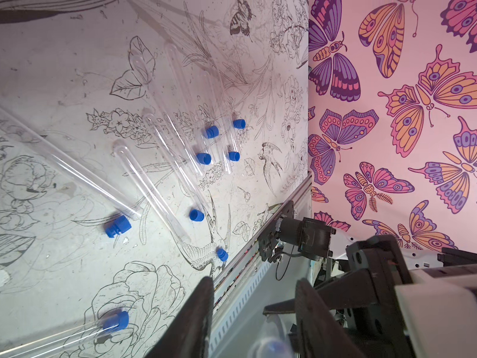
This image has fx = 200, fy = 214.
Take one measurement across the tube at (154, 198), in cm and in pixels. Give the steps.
Physical size ≈ 15.7 cm
Opposite edges: (114, 141), (186, 243)
Apparent size = √((186 - 114)² + (243 - 141)²) = 125 px
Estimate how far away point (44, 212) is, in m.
0.166
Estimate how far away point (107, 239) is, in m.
0.207
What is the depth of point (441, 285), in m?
0.072
